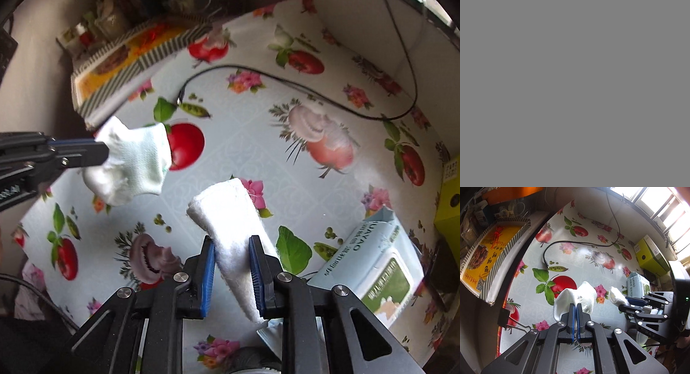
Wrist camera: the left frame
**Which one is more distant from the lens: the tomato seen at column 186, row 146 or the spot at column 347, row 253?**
the tomato seen at column 186, row 146

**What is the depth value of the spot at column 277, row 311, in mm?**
approx. 64 millimeters

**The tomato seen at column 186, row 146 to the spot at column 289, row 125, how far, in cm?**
approx. 12.9 centimeters

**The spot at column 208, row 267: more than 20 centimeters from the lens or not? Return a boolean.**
false

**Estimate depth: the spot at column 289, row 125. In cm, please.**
approx. 21.6 centimeters

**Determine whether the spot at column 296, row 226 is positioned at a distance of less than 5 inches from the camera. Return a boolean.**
false

